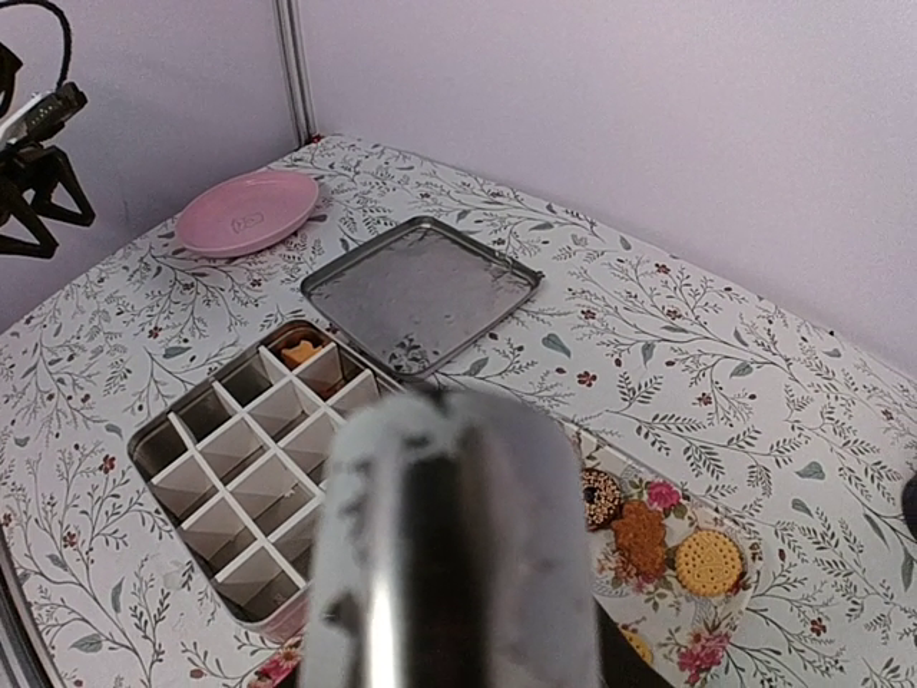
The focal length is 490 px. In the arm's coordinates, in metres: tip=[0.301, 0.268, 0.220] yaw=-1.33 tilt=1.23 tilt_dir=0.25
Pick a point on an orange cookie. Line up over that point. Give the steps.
Orange cookie: pixel (708, 559)
Where the gripper would land: (474, 681)
Error right in the image ≈ 0.157 m
Error up in the image ≈ 0.061 m
Image right, in the arm's axes = (cos(yaw), sin(yaw)) = (cos(-1.33), sin(-1.33)) = (0.238, -0.971)
Image up, in the arm's axes = (-sin(yaw), cos(yaw)) = (0.971, 0.238)
Move = error right × image right + error up × image up = 0.157 × (0.238, -0.971) + 0.061 × (0.971, 0.238) = (0.097, -0.138) m
Goal = tip + move = (0.301, 0.268) + (0.097, -0.138) = (0.398, 0.130) m
Length of the move = √(0.097² + (-0.138)²) = 0.169 m
Lined up already (within 0.02 m)? 0.169 ≥ 0.02, so no
